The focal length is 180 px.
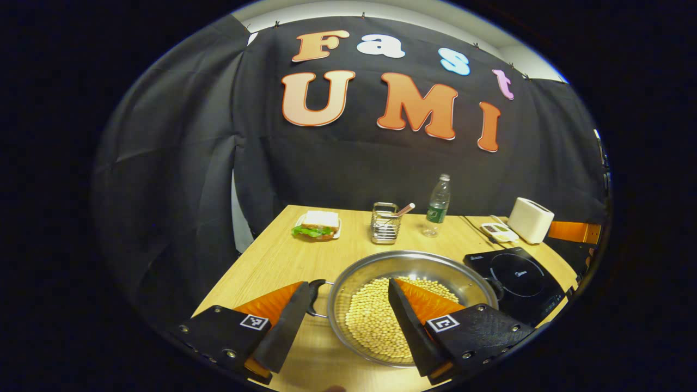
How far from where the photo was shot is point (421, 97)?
0.572 meters

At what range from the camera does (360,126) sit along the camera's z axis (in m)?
0.654

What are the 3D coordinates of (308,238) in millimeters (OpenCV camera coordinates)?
(-112, 125, 469)

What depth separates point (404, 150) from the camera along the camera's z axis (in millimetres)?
689

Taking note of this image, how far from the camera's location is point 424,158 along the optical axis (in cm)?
69.5

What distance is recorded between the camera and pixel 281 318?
0.076 m

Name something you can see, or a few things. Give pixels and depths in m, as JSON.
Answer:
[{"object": "steel pot", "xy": [381, 267], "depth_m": 0.303}]

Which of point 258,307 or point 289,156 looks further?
point 289,156

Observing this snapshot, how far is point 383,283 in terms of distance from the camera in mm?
295

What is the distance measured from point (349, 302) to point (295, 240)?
261 mm

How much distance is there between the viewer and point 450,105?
1.872 feet

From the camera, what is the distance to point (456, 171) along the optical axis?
0.699m

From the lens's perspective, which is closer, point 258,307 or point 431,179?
point 258,307

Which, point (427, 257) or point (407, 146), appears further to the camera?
point (407, 146)

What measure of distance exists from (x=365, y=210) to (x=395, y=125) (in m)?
0.453

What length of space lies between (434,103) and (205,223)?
1123 millimetres

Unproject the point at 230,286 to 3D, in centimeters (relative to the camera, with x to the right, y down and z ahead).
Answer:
(-23.5, 19.9, 24.6)

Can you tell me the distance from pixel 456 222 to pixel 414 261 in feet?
1.425
